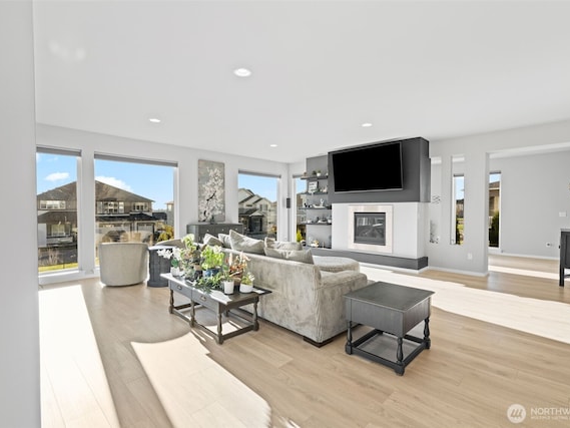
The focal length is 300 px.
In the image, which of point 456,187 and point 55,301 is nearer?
point 55,301

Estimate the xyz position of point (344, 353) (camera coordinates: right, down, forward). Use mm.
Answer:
(517, 1222, 2624)

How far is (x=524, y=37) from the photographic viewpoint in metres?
2.50

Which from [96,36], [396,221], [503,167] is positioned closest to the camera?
[96,36]

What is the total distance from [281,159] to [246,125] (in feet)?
11.2

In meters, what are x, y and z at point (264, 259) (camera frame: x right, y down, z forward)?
(-0.22, 0.48, 3.20)

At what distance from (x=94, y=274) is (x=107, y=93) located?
3.39m

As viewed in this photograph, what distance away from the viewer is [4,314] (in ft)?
1.79

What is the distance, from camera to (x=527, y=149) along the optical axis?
529 centimetres

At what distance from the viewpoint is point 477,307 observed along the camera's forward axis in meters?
3.86

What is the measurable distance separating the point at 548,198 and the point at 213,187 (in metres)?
7.96

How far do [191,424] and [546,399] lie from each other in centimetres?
233

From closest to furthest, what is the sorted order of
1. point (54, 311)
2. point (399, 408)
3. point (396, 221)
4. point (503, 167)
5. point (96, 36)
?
1. point (399, 408)
2. point (96, 36)
3. point (54, 311)
4. point (396, 221)
5. point (503, 167)

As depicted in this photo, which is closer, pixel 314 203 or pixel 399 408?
pixel 399 408

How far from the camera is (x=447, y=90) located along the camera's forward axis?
3540 mm

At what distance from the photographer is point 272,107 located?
13.3 feet

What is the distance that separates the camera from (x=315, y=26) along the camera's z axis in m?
2.30

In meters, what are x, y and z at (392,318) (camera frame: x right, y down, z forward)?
(0.84, 0.82, 2.36)

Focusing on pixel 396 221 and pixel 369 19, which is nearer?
pixel 369 19

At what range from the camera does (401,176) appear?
5.94 meters

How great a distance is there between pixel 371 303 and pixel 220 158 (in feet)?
18.3

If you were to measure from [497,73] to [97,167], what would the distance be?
20.2ft

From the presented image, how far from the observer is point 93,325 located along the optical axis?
3.15 m
